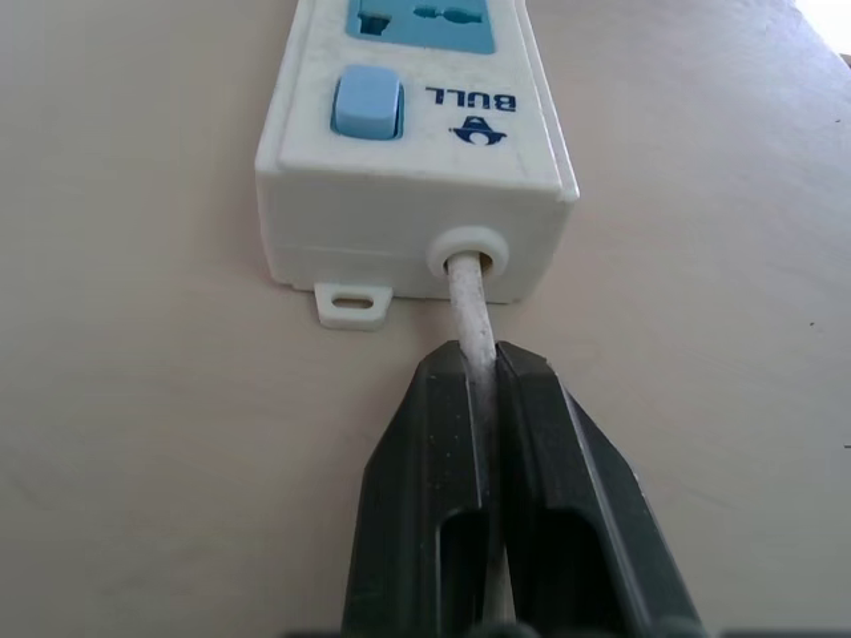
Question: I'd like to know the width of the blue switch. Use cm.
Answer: 1.2

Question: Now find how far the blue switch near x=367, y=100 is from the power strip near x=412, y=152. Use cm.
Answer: 1.3

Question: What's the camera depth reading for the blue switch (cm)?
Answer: 9.3

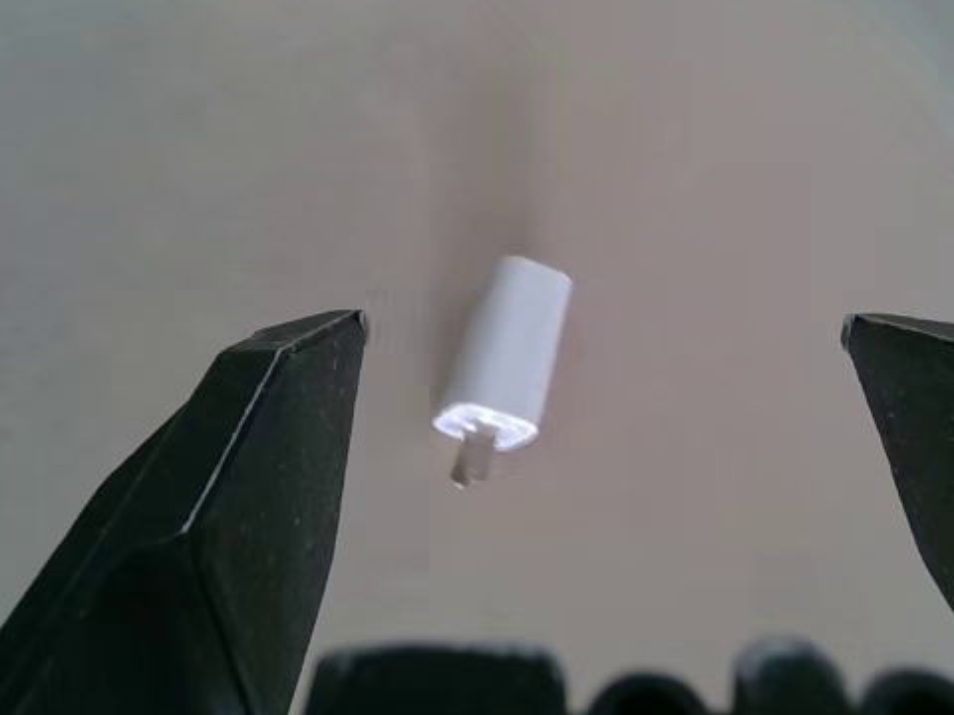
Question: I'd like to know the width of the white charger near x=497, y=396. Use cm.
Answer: 2.8

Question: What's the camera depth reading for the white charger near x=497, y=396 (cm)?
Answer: 21.9

